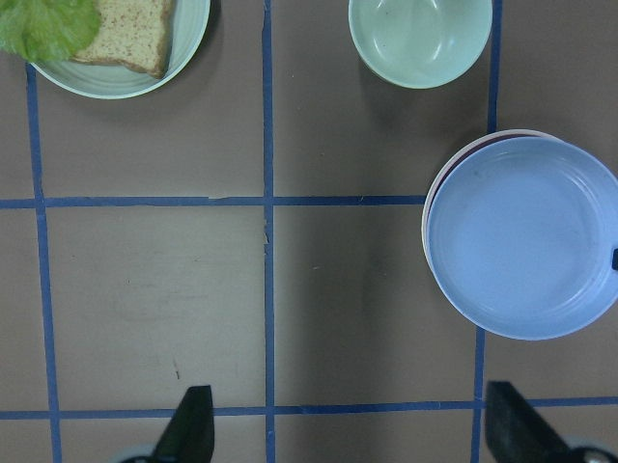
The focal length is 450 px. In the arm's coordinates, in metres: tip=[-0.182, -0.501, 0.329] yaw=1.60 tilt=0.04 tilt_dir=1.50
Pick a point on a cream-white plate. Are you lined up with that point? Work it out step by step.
Cream-white plate: pixel (106, 82)
Going straight down, the gripper lands at: (310, 251)
Gap right in the image ≈ -0.206 m
Gap up in the image ≈ 0.180 m
Image right, in the arm's axes = (cos(yaw), sin(yaw)) = (cos(1.60), sin(1.60)) = (-0.029, 1.000)
Image up, in the arm's axes = (-sin(yaw), cos(yaw)) = (-1.000, -0.029)
Move = gap right × image right + gap up × image up = -0.206 × (-0.029, 1.000) + 0.180 × (-1.000, -0.029) = (-0.174, -0.211) m
Goal = tip + move = (-0.182, -0.501) + (-0.174, -0.211) = (-0.356, -0.712) m
Distance to move = √((-0.174)² + (-0.211)²) = 0.273 m
Lined up (within 0.02 m)? 0.273 ≥ 0.02, so no
